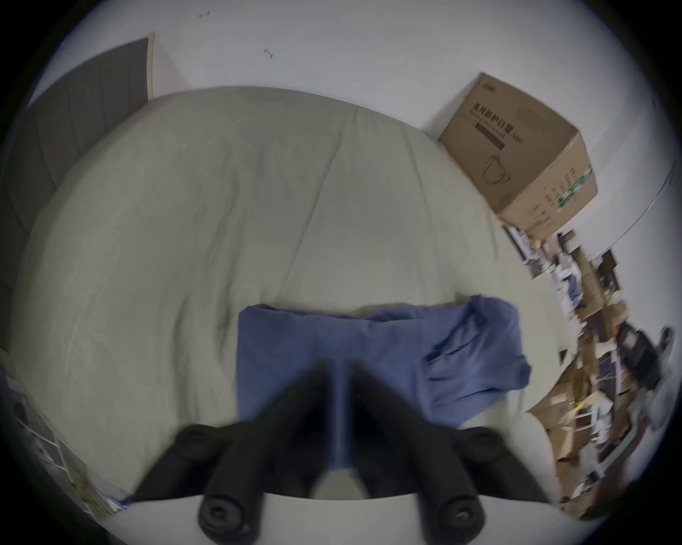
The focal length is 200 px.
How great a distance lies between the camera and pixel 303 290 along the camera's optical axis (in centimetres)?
21.8

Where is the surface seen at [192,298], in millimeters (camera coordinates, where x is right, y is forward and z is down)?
(-156, 174, 26)

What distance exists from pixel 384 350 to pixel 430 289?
0.131 m

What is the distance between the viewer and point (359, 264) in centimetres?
25.8

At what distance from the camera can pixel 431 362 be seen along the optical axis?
0.695ft

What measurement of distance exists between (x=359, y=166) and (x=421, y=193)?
0.153 metres

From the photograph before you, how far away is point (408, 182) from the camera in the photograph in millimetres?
421

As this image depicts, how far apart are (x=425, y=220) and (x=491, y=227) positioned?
0.326 meters

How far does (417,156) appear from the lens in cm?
54.9

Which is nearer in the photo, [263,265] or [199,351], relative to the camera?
[199,351]

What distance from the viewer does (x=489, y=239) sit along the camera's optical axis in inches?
17.62

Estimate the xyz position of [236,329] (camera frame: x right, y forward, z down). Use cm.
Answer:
(-10.3, 17.6, 5.5)

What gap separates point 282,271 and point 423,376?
0.203 m

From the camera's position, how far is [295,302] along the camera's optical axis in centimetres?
20.9

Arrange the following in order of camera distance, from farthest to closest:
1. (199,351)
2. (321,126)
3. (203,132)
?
(321,126)
(203,132)
(199,351)

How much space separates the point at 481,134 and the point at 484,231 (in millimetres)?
556

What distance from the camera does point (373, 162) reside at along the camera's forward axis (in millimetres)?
416

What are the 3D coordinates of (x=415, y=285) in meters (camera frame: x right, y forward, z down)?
(0.105, 0.272, 0.018)

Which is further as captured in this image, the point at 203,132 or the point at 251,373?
the point at 203,132

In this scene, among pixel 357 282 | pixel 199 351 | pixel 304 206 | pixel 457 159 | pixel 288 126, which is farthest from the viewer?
pixel 457 159

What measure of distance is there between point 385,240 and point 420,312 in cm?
12.0

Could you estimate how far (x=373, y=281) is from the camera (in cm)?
25.2

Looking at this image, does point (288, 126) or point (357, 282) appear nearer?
point (357, 282)
